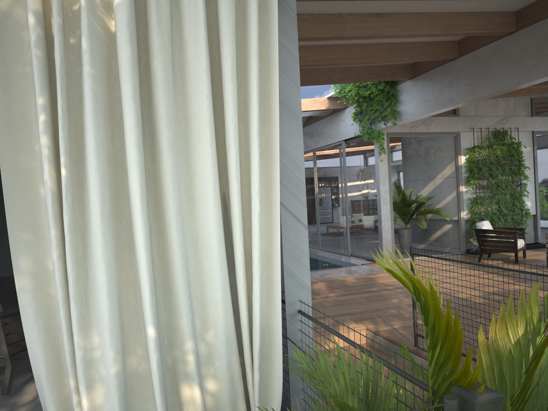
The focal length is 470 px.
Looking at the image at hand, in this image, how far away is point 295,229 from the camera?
7.65ft

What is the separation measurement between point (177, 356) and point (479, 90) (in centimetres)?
632

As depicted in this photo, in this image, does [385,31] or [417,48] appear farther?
[417,48]

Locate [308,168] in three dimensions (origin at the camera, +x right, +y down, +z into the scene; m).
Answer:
(0.97, -1.03, 13.39)

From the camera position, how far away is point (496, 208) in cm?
1039

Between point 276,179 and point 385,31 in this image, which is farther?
point 385,31

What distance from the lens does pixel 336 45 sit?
664cm

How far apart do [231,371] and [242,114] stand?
1.16 m

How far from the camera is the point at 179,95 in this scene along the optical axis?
207 centimetres

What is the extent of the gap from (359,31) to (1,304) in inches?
265

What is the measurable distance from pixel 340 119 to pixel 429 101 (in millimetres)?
3453

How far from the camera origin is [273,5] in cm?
214

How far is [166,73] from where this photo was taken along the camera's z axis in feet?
6.47

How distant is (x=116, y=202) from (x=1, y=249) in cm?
1059

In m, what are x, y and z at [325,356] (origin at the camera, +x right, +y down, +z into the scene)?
(0.15, 0.46, 1.43)

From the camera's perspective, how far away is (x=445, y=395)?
1133 millimetres

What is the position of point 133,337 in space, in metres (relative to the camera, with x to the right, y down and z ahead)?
(-0.58, 0.54, 1.95)

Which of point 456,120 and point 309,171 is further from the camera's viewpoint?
point 309,171

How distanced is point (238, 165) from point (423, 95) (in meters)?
6.80

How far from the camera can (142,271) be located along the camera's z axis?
1858 mm

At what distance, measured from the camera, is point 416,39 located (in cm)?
689

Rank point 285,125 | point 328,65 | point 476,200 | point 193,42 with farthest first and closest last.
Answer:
point 476,200 → point 328,65 → point 285,125 → point 193,42

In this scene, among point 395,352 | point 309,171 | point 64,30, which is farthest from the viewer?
point 309,171
